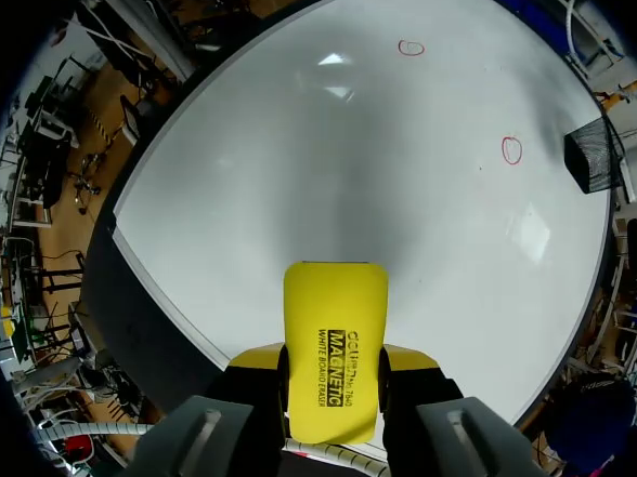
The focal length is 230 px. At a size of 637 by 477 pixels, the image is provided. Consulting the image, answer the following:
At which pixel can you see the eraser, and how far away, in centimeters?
[336,309], 9.3 centimeters

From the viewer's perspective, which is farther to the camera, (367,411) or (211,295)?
(211,295)

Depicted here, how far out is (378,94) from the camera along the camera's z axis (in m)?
0.178

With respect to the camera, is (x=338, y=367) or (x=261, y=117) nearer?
(x=338, y=367)

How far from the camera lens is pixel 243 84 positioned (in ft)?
0.625

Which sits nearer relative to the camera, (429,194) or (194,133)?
(429,194)

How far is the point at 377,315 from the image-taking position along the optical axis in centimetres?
9.3

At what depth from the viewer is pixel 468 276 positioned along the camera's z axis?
0.163 metres

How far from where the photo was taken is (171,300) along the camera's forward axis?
0.602ft

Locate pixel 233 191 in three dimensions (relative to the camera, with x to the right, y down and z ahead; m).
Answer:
(-0.073, -0.040, 0.183)

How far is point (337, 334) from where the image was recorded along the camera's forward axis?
0.091 metres

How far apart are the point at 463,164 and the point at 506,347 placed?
0.190 meters

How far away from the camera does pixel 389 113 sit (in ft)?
0.579

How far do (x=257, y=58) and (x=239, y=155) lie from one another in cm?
13.0

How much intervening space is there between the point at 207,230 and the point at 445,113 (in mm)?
247

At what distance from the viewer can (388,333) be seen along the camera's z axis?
166mm

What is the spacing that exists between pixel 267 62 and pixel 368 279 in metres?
0.245

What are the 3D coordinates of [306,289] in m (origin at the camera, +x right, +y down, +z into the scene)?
(-0.005, 0.022, 0.096)
